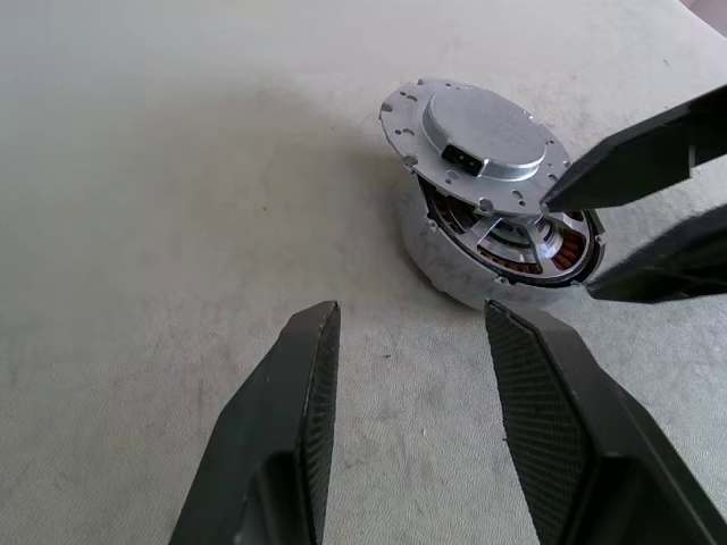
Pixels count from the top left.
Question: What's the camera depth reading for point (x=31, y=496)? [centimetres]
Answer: 11.7 cm

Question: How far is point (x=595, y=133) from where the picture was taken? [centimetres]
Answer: 29.1 cm

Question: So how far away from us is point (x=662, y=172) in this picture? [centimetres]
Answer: 15.8 cm

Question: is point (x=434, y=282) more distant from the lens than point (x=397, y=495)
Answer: yes

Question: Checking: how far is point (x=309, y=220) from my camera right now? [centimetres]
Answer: 19.2 cm

